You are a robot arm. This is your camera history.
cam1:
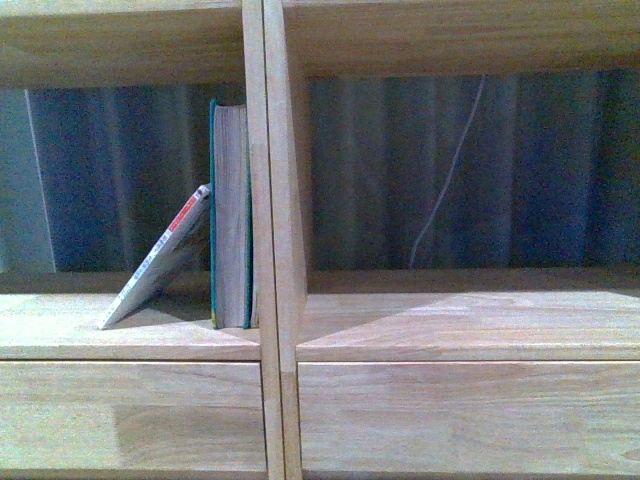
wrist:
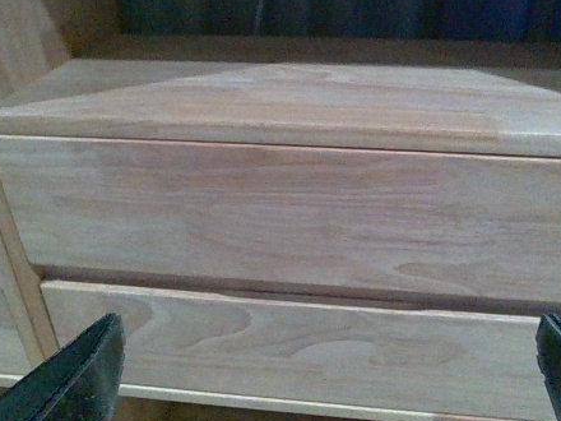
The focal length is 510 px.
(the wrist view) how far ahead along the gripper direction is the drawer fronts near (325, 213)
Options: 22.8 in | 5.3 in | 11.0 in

11.0 in

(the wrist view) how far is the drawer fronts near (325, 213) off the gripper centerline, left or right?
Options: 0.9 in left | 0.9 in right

0.9 in right

